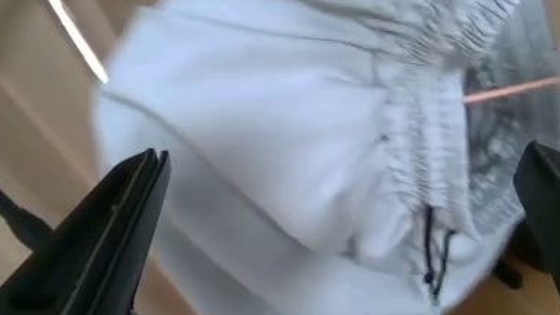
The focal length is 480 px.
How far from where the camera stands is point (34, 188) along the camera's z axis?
740mm

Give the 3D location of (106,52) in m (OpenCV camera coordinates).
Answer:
(-0.230, -0.140, 0.657)

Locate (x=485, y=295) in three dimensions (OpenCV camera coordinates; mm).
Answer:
(529, 353, 1181)

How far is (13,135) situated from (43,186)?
93 mm

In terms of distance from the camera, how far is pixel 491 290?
1.19 metres

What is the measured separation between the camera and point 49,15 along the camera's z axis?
1.940 feet

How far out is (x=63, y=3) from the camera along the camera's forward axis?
23.40 inches

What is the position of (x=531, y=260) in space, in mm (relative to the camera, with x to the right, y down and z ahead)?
(641, 261, 1170)

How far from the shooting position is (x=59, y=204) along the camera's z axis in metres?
0.79

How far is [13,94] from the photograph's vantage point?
2.260ft

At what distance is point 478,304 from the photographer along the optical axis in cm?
117.2

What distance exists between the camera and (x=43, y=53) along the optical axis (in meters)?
0.62

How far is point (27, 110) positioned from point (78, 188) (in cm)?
16.1

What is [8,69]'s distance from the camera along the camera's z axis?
2.138ft
